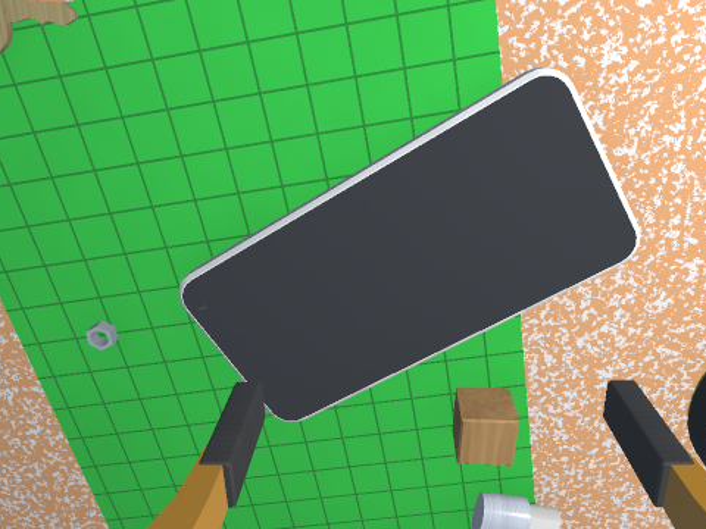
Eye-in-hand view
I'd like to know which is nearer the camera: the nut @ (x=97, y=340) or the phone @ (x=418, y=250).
The phone
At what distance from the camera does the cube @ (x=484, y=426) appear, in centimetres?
Approx. 21.9 centimetres
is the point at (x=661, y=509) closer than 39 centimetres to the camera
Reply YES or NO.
YES
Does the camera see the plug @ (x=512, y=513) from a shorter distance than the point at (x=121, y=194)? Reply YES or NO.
NO
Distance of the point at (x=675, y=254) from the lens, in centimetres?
Approx. 21.0 centimetres
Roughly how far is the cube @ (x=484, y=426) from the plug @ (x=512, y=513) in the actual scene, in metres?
Approx. 0.057 metres
